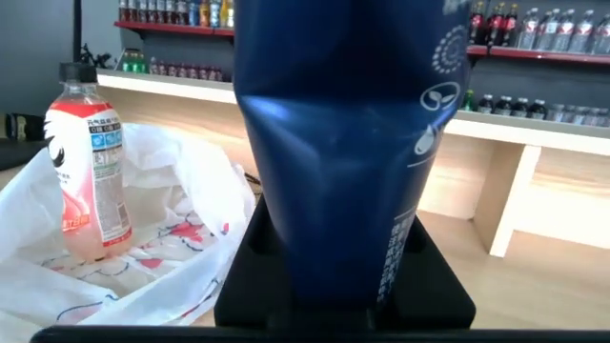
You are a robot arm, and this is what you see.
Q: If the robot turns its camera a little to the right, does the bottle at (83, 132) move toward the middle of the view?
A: No
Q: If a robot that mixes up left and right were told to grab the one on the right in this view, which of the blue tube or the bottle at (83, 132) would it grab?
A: The bottle
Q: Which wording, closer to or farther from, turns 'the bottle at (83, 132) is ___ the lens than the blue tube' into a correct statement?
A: Farther from
